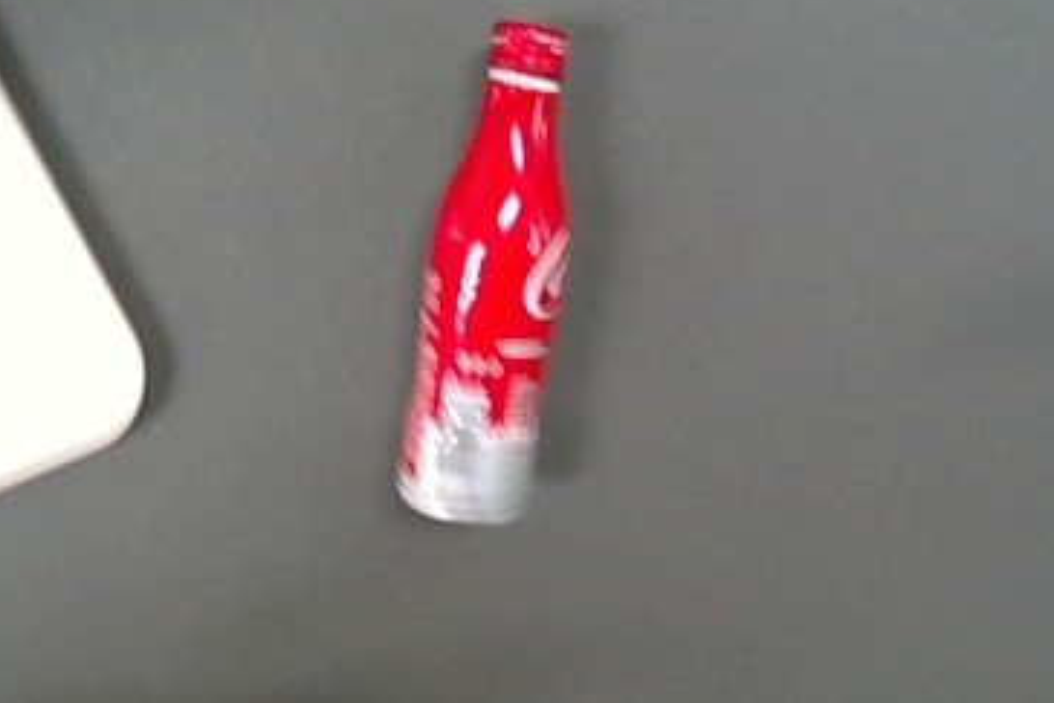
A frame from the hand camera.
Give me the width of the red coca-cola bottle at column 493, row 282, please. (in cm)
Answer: 5.2 cm.
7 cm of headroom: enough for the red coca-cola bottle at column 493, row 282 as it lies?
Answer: Yes.
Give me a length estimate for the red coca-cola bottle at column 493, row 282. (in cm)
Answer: 18.9 cm.
